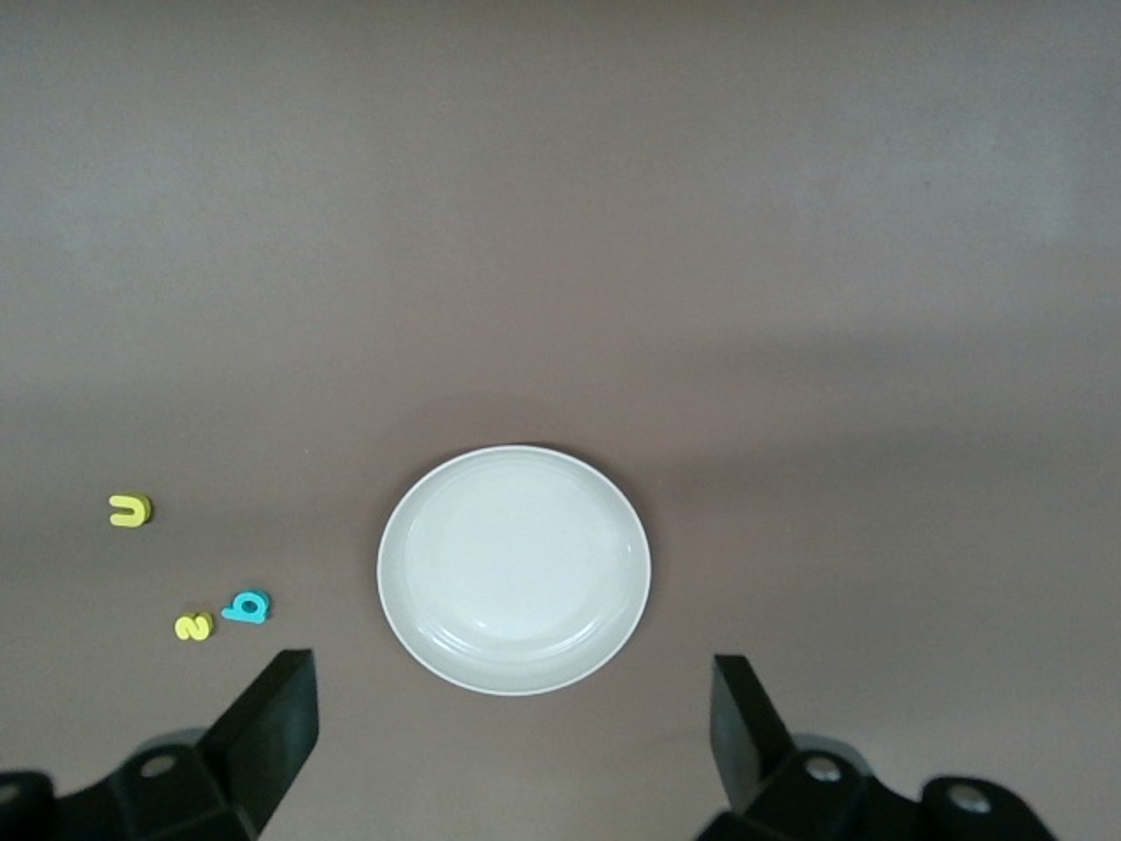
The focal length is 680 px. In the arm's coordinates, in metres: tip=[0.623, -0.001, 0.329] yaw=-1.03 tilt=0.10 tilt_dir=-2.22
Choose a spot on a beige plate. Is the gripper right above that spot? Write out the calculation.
Beige plate: pixel (515, 568)
Spot straight below the gripper: (527, 409)
Gap right in the picture ~ -0.012 m
Gap up in the picture ~ -0.122 m
Picture right, in the arm's axes = (cos(yaw), sin(yaw)) = (cos(-1.03), sin(-1.03)) = (0.515, -0.857)
Picture up, in the arm's axes = (-sin(yaw), cos(yaw)) = (0.857, 0.515)
Move = gap right * picture right + gap up * picture up = -0.012 * (0.515, -0.857) + (-0.122) * (0.857, 0.515) = (-0.111, -0.053) m
New position = tip + move = (0.623, -0.001) + (-0.111, -0.053) = (0.512, -0.054) m
Distance to move = sqrt((-0.111)**2 + (-0.053)**2) = 0.123 m
Lined up (within 0.02 m)? 0.123 >= 0.02, so no
